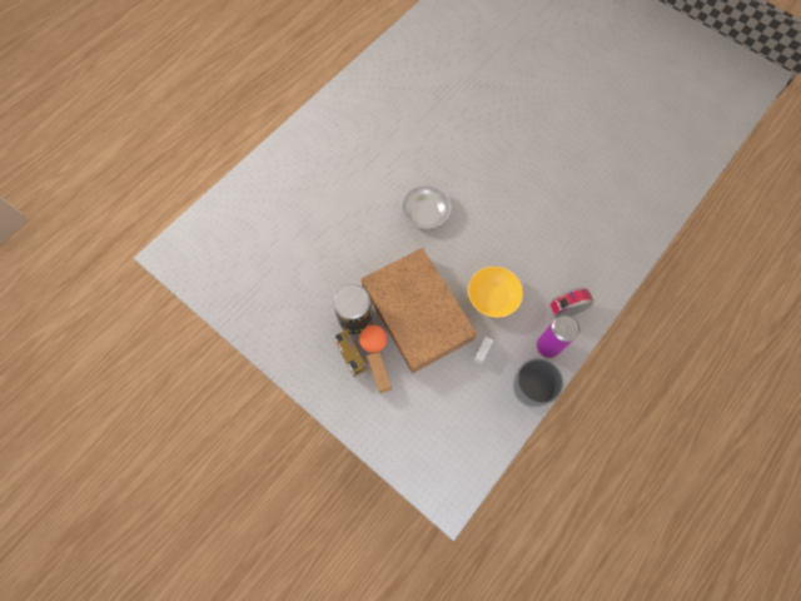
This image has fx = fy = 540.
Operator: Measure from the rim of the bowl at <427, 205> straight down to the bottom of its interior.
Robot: About 27 millimeters.
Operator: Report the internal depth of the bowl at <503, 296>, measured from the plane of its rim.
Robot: About 30 millimeters.
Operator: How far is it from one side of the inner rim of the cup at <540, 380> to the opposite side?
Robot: About 84 millimeters.
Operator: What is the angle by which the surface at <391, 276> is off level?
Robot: About 0°.
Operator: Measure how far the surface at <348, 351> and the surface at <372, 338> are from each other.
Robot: About 57 millimeters.
